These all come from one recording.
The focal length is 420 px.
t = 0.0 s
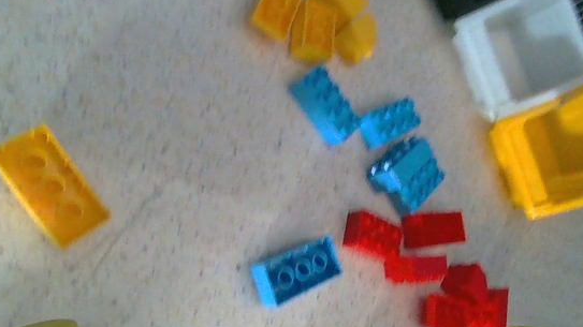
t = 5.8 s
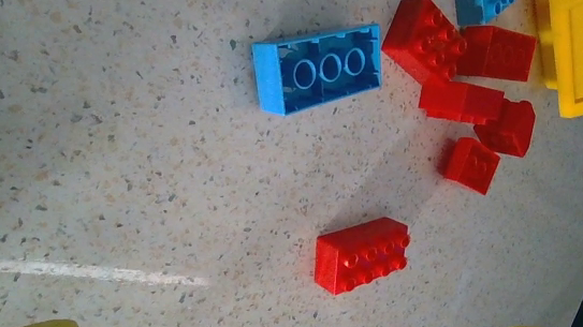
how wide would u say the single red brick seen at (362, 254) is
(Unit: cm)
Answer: roughly 3.6 centimeters
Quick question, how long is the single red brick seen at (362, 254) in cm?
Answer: roughly 6.6 centimeters
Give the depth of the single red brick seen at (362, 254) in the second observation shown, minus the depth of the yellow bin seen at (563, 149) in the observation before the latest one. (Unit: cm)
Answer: -32.2 centimeters
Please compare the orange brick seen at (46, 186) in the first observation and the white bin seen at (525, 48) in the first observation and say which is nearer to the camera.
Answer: the orange brick
